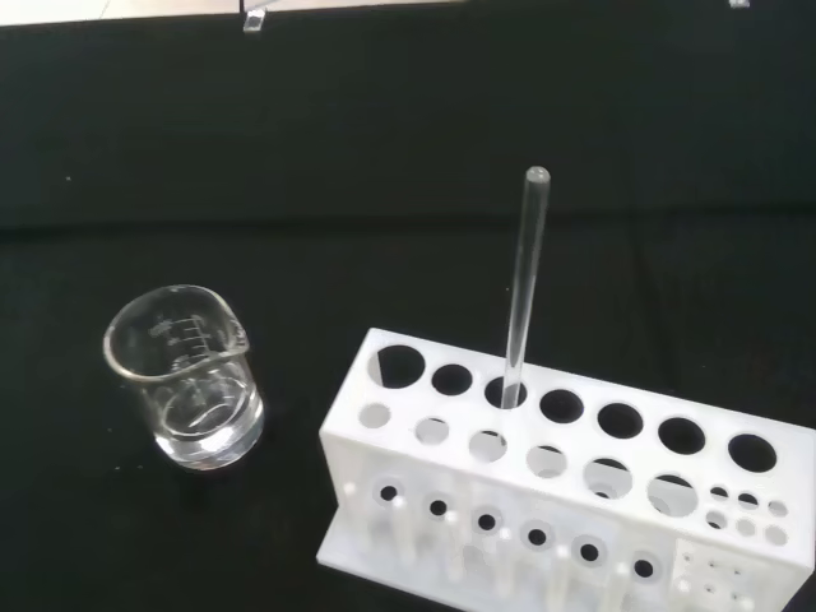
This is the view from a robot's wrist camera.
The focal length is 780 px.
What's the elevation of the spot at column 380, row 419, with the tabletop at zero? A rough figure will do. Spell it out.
Eight centimetres.
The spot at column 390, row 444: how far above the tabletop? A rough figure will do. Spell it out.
Nine centimetres.
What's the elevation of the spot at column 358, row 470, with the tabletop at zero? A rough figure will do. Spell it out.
Five centimetres.
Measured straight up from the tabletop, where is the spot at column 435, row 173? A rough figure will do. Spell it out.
Zero centimetres.
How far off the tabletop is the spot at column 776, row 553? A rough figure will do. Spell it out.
Nine centimetres.
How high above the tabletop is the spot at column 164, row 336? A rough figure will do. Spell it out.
Six centimetres.
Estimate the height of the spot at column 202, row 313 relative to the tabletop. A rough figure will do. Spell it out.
Seven centimetres.
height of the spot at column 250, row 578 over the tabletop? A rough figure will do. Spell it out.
Zero centimetres.
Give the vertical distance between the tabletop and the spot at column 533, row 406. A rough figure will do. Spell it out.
Nine centimetres.
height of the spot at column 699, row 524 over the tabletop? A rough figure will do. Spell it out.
Nine centimetres.
